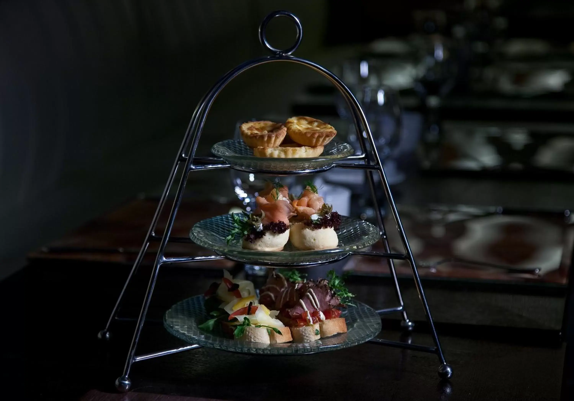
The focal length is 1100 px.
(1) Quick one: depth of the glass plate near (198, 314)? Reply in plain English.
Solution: The distance between the lens and the glass plate near (198, 314) is 1.24 meters.
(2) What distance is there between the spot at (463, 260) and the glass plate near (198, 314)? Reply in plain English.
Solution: The segment joining the spot at (463, 260) and the glass plate near (198, 314) has a length of 0.42 meters.
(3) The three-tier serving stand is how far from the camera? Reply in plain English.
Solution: The three-tier serving stand is at a depth of 1.26 meters.
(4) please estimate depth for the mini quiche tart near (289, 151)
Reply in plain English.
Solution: Looking through the camera, the mini quiche tart near (289, 151) is about 1.17 meters away.
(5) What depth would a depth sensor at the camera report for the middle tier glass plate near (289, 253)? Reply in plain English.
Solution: Along the camera's viewing axis, the middle tier glass plate near (289, 253) is 1.13 meters out.
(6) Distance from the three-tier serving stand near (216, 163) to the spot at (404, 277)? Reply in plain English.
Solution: Taking depth into account, the spot at (404, 277) and the three-tier serving stand near (216, 163) are 0.31 meters apart.
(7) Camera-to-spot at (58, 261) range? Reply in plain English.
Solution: In camera coordinates, the spot at (58, 261) has a depth of 1.51 meters.
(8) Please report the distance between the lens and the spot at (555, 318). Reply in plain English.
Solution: The camera depth at the spot at (555, 318) is 1.31 meters.
